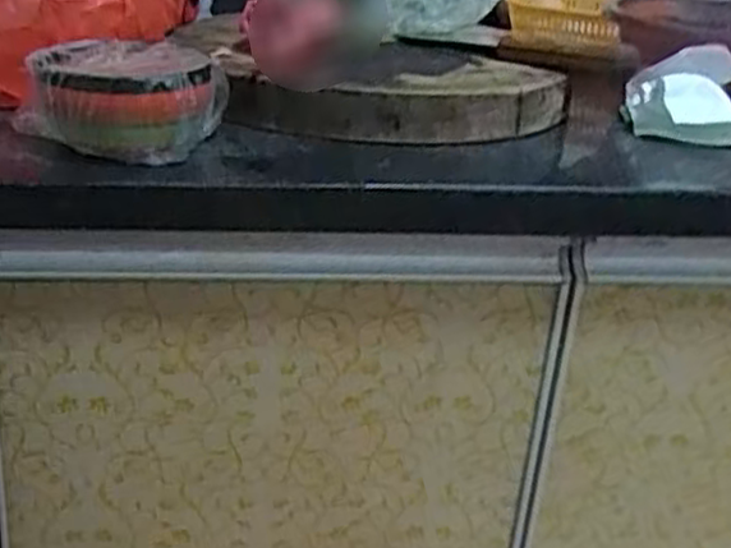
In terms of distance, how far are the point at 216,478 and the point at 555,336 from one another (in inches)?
10.47

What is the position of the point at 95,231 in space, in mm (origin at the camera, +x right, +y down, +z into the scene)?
(-179, -28, 588)

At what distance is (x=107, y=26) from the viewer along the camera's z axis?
0.690 meters

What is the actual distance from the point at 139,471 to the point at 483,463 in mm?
256

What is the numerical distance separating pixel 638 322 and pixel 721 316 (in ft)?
0.197

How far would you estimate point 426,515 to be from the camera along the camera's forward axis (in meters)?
0.721

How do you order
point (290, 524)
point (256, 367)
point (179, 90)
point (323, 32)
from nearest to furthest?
point (179, 90), point (256, 367), point (290, 524), point (323, 32)

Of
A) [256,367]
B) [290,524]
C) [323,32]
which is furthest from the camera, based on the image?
[323,32]

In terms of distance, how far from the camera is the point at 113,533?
2.254ft

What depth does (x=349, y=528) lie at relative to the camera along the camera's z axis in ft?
2.352

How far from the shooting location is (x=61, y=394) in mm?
629

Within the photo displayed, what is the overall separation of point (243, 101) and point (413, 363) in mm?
222

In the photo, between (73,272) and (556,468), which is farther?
(556,468)

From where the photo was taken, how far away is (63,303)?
0.597 meters

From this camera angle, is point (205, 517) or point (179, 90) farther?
point (205, 517)

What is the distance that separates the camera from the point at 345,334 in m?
0.641

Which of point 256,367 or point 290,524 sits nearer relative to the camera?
point 256,367

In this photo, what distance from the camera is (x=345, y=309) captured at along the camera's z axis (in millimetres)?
633

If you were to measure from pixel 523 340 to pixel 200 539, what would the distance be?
0.288 m

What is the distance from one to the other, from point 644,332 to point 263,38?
1.243 ft

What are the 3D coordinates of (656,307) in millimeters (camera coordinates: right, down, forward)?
(199, 22, 668)

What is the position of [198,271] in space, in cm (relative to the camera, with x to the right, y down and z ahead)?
(-11.2, -0.1, 60.4)

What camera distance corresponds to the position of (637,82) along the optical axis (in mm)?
724
